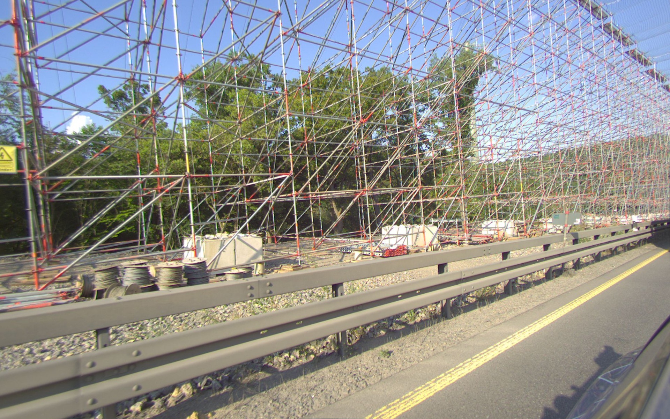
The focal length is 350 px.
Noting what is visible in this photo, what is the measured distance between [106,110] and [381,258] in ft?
27.9

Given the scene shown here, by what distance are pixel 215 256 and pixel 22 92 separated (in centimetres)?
468

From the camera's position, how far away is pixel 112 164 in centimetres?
2602

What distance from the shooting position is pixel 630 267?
8327 millimetres

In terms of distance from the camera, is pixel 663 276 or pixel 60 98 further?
pixel 663 276

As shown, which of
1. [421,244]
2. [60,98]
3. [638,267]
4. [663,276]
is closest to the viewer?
[60,98]

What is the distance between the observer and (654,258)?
381 inches

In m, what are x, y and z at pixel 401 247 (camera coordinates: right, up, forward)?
(2.37, -1.36, 11.58)

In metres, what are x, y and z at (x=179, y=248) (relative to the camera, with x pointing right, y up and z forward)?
(-3.13, -0.86, 7.18)

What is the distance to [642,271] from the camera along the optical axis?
7.82 meters

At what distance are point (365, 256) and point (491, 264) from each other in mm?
3726

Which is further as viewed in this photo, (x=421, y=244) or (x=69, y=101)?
(x=421, y=244)

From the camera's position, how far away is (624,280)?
692 cm

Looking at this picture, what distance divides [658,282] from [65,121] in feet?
52.3

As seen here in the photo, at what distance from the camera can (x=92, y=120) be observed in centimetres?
2834

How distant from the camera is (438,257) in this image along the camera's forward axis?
10889 mm

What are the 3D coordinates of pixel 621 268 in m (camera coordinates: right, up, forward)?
(6.82, -1.42, 8.13)

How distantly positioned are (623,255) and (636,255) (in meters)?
0.49

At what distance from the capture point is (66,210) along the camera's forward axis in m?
32.2

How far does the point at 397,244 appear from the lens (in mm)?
13659

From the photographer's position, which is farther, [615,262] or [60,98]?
[615,262]

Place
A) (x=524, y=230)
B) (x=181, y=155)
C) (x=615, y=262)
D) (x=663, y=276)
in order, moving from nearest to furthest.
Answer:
(x=663, y=276) < (x=615, y=262) < (x=524, y=230) < (x=181, y=155)

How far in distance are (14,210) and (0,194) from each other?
5.20 metres
